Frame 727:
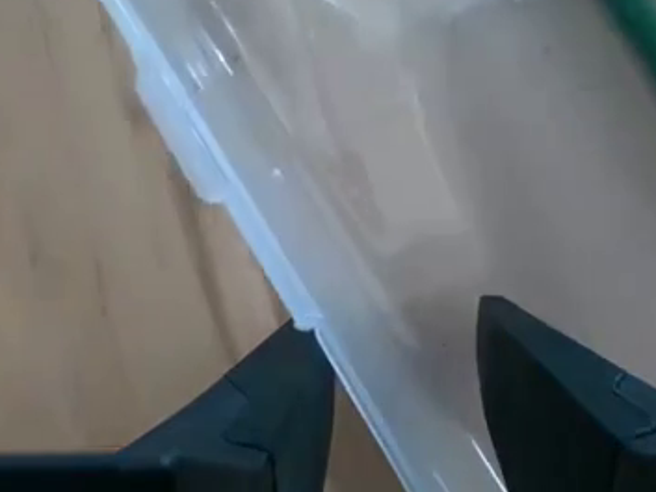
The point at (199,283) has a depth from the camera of 0.121 m.
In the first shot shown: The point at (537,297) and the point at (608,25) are 0.054 m apart.
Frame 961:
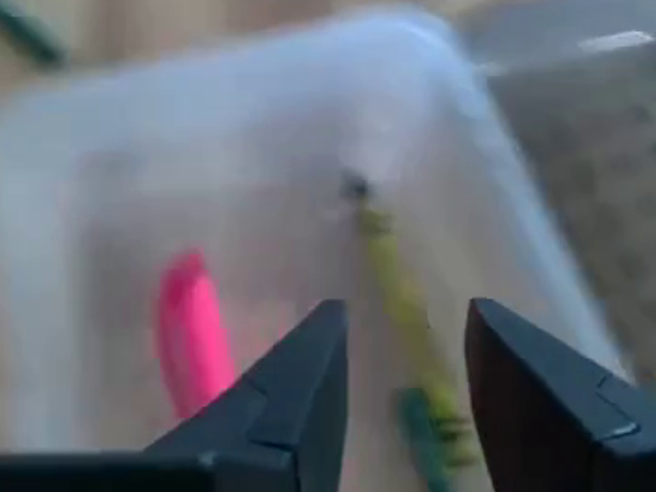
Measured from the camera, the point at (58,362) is 0.168 m away.
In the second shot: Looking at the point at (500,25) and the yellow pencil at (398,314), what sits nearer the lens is the yellow pencil at (398,314).
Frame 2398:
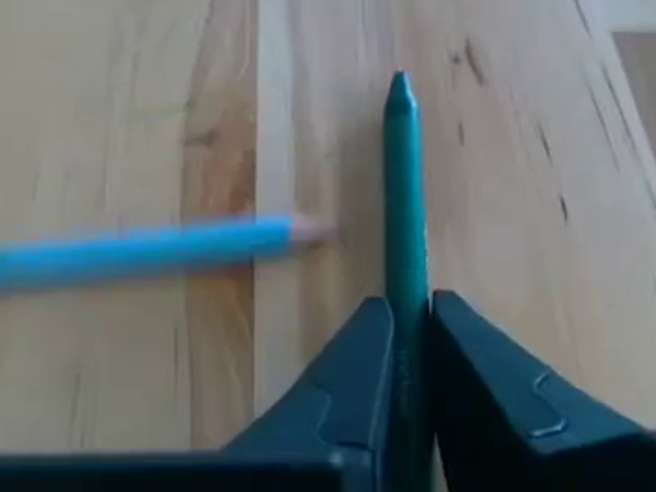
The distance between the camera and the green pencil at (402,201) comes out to 0.095 m.
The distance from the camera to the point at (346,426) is 0.062 m.
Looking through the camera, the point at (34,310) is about 0.090 m away.
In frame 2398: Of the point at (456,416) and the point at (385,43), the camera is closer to the point at (456,416).
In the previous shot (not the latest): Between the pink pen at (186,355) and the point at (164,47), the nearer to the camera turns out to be the pink pen at (186,355).
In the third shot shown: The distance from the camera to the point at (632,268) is 0.098 m.
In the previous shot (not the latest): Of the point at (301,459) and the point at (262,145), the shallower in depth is the point at (301,459).
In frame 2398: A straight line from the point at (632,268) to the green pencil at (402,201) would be 0.040 m long.
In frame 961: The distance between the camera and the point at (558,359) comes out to 0.077 m.
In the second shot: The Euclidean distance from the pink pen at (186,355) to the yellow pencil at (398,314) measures 0.063 m.
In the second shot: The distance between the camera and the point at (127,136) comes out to 0.194 m.
